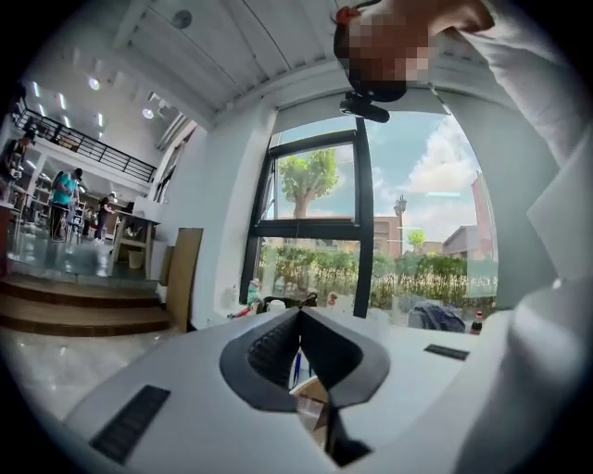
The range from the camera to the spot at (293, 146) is 46.6 in.
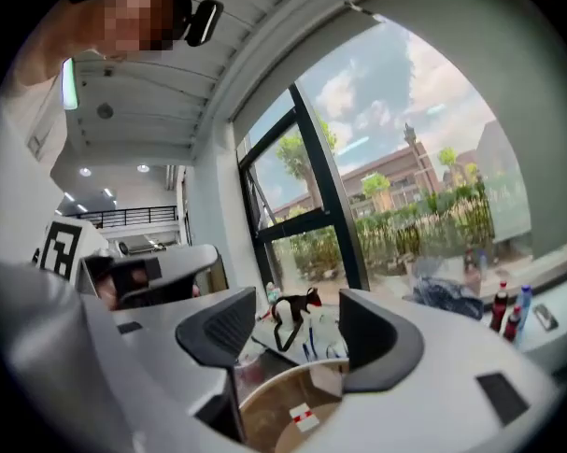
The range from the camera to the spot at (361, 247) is 27.6 in.
